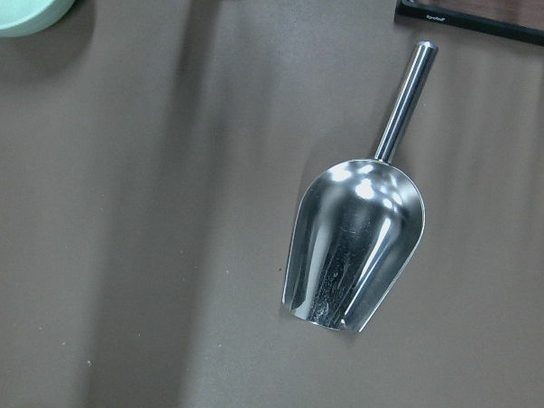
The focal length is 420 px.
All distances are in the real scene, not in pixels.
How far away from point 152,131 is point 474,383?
0.357m

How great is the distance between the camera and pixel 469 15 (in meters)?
0.359

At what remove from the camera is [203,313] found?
36.0cm

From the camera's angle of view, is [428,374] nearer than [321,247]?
No

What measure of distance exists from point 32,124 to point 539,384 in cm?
49.8

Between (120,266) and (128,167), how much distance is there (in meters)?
0.086

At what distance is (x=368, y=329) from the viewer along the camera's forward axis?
1.192ft

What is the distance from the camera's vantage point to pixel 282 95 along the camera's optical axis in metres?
0.365

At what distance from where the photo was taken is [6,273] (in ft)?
1.168

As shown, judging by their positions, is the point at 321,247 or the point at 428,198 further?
the point at 428,198

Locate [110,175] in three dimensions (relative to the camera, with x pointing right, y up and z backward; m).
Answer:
(-0.140, 0.025, -0.360)

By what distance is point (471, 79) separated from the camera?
0.369 meters

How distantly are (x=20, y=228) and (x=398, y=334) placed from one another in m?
0.340

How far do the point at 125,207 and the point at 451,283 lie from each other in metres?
0.291

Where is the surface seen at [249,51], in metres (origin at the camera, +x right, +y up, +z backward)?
(-0.020, 0.133, -0.365)

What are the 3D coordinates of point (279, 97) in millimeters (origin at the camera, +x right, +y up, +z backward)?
(6, 93, -365)

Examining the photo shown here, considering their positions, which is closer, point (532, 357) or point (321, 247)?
point (321, 247)

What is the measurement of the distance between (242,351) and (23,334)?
0.618 ft

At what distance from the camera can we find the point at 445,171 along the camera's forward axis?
1.204 ft

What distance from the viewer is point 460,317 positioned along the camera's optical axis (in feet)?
1.199

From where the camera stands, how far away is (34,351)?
1.168 feet
